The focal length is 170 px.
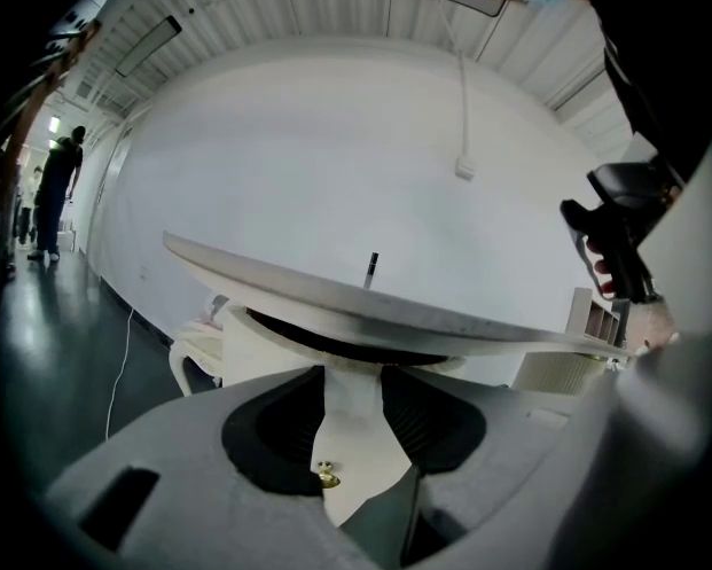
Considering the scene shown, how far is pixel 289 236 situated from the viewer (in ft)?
2.183

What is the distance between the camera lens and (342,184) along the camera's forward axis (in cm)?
64.7

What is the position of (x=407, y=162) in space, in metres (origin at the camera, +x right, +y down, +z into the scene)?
(0.222, -0.526, 0.635)

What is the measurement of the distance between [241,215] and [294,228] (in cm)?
27.9

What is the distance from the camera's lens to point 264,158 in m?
0.645

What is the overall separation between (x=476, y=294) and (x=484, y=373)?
40.2 cm

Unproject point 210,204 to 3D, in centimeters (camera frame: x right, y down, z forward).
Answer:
(-72.6, -40.2, 66.6)

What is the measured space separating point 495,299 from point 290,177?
3.483 ft

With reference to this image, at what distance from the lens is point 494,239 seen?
2.128 ft

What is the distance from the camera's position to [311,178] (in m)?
0.648

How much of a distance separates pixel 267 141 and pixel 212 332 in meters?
0.874

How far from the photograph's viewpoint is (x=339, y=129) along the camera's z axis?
629mm

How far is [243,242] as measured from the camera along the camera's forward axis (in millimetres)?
673

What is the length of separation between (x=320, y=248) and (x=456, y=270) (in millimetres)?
564

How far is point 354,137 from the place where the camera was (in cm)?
63.1

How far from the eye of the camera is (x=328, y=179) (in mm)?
647

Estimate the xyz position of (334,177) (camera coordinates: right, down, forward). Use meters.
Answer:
(-0.089, -0.447, 0.646)

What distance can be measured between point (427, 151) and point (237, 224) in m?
0.910
